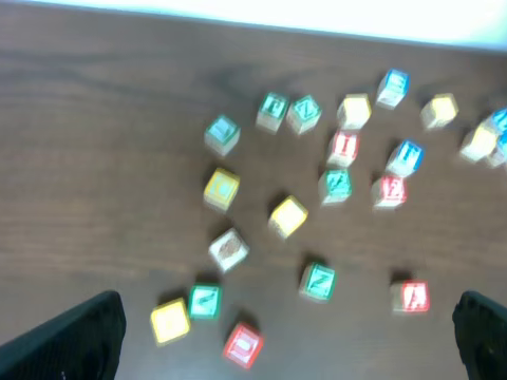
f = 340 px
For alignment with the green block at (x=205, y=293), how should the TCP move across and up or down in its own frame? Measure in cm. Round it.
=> left: 8, down: 18
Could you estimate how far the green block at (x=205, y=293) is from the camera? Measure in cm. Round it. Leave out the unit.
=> 35
